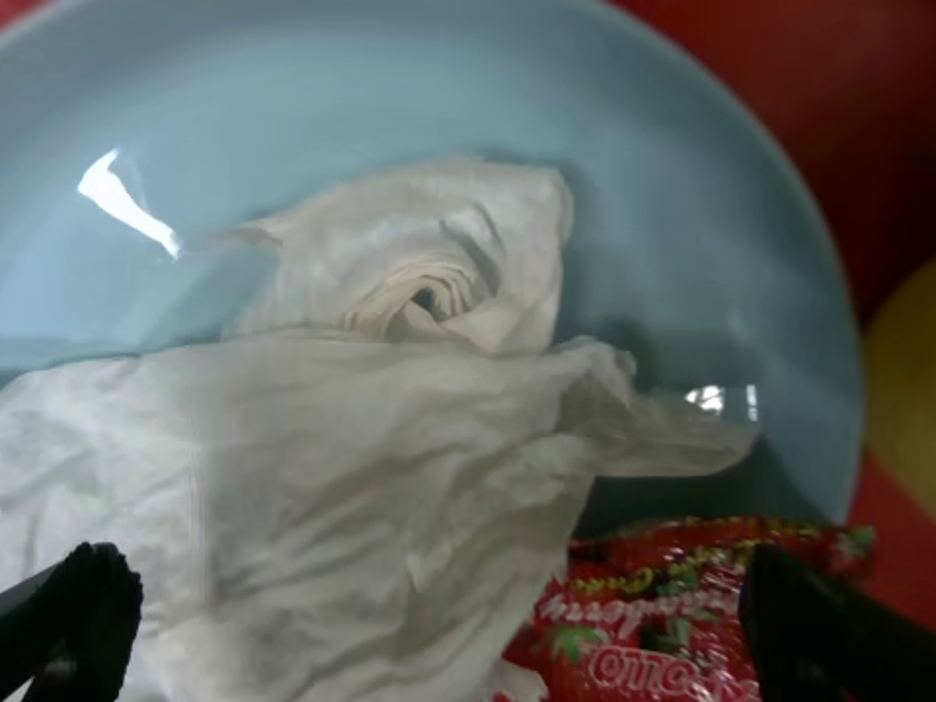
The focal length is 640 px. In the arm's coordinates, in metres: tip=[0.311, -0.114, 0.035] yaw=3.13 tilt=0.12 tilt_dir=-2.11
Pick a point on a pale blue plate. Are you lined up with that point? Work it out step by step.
Pale blue plate: at (180, 110)
Spot straight below the gripper: (427, 502)
Offset right in the picture ≈ -0.039 m
Offset up in the picture ≈ 0.067 m
Picture right, in the arm's axes = (cos(yaw), sin(yaw)) = (cos(3.13), sin(3.13)) = (-1.000, 0.012)
Picture up, in the arm's axes = (-sin(yaw), cos(yaw)) = (-0.012, -1.000)
Move = offset right × picture right + offset up × picture up = -0.039 × (-1.000, 0.012) + 0.067 × (-0.012, -1.000) = (0.038, -0.067) m
Target = tip + move = (0.311, -0.114) + (0.038, -0.067) = (0.349, -0.181) m
Length of the move = √(0.038² + (-0.067)²) = 0.077 m
Lined up (within 0.02 m)? 0.077 ≥ 0.02, so no
